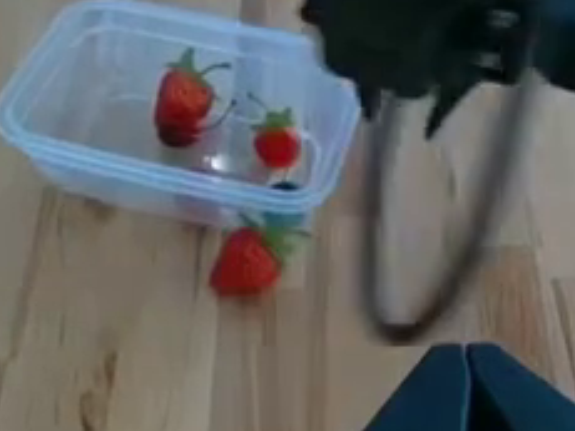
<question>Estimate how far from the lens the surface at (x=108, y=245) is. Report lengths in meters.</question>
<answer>~0.44 m</answer>
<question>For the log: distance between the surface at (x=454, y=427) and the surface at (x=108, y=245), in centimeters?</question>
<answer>~38 cm</answer>
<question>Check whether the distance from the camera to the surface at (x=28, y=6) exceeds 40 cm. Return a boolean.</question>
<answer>true</answer>
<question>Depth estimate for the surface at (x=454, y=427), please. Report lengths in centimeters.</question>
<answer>~8 cm</answer>
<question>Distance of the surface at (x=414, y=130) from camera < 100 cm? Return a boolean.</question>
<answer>true</answer>
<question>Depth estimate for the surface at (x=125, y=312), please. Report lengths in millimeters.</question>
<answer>~416 mm</answer>
